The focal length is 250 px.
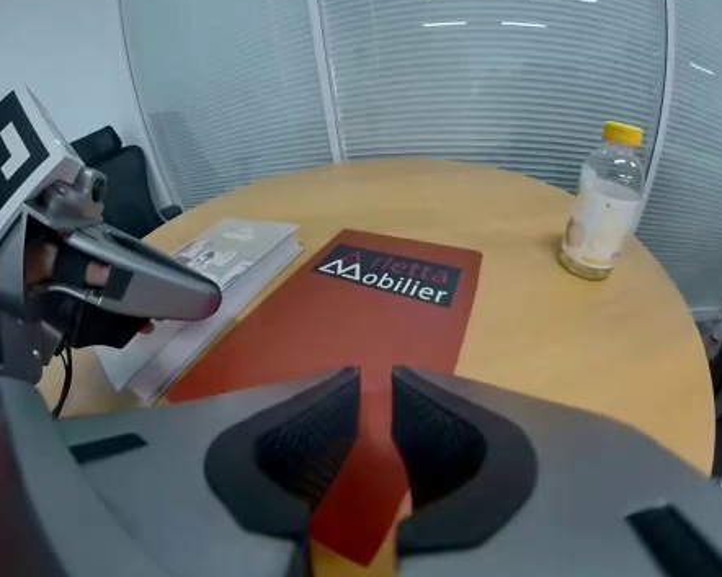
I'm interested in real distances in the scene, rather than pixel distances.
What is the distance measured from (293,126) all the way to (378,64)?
361mm

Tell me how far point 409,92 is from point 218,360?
30.73 inches

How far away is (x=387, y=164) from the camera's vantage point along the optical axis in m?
0.64

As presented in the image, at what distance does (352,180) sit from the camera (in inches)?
21.99

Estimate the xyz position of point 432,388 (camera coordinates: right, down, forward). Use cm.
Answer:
(2.6, 3.8, 9.1)

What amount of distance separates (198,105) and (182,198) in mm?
541

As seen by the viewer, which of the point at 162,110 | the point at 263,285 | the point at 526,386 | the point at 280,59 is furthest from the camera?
the point at 162,110

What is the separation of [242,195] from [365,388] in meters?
0.63

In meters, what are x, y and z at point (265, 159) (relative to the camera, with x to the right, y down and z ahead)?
(-0.381, -0.492, 0.841)

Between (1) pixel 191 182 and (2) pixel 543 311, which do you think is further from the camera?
(1) pixel 191 182

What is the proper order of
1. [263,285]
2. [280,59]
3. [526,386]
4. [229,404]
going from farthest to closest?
1. [280,59]
2. [263,285]
3. [526,386]
4. [229,404]

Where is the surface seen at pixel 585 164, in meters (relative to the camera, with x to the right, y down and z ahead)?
(0.236, -0.119, 0.178)

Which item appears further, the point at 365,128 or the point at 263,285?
the point at 365,128

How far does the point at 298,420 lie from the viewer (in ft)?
0.24

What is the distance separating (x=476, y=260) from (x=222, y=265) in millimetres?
279

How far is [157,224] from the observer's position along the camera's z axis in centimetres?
102.1

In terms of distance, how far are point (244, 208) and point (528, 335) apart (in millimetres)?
571

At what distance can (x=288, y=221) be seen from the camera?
0.43 meters

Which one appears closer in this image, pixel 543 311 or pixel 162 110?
pixel 543 311

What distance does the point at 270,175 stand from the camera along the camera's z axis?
0.89 m

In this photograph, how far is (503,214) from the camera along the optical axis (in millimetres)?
351

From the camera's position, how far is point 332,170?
2.137 feet

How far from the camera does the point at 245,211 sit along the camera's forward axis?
1.639 feet
